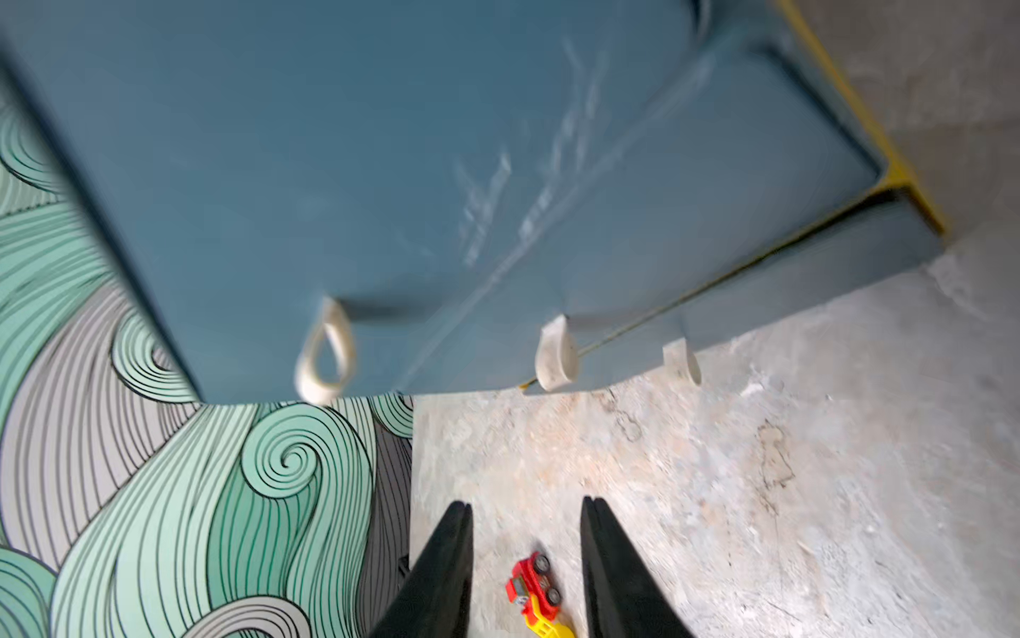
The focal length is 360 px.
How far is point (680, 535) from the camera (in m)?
0.201
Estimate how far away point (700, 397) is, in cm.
19.6
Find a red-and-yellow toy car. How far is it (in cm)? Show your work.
Position in the image: (534, 585)
Opposite edges: (520, 607), (559, 593)
Apparent size = √((559 − 520)² + (607 − 593)²) = 41 px
True size ≈ 3.2 cm
Depth = focal length × true size ÷ apparent size = 360 × 3.2 ÷ 41 = 28.1 cm
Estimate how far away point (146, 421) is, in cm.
52.1
